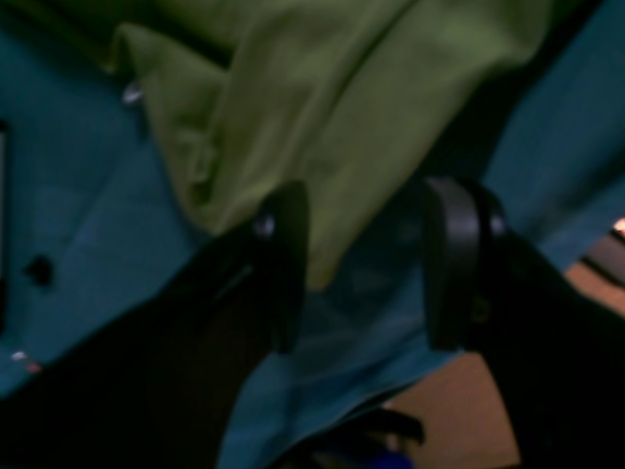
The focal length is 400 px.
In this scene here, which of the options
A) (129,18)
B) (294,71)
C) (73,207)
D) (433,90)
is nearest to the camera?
(433,90)

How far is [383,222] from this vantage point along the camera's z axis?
18.1 cm

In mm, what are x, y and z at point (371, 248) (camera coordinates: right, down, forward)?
(29, 7, 186)

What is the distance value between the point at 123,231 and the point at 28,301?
0.332 ft

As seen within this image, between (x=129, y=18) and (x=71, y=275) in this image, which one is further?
(x=71, y=275)

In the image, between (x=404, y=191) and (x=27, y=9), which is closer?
(x=404, y=191)

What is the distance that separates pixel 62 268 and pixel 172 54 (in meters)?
0.16

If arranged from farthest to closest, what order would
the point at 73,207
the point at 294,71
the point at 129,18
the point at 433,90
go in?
the point at 73,207, the point at 129,18, the point at 294,71, the point at 433,90

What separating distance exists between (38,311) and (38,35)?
170mm

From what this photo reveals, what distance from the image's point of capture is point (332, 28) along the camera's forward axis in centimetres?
14.8

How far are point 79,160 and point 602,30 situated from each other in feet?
0.88

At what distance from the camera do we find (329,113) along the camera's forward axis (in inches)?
5.84

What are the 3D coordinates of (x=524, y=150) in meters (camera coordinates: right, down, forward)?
(0.085, -0.034, 0.149)

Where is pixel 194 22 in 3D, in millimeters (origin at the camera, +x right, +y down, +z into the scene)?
(-50, -91, 185)

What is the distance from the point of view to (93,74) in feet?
0.78

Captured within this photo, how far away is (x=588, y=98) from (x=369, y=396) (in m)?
0.17

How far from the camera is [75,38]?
235 mm

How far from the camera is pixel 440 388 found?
37.85 inches

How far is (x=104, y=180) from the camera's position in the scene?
9.79 inches

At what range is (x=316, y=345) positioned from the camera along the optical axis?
8.28 inches

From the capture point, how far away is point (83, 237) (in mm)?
264

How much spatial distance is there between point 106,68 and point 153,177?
6.1cm

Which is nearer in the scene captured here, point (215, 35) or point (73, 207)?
point (215, 35)
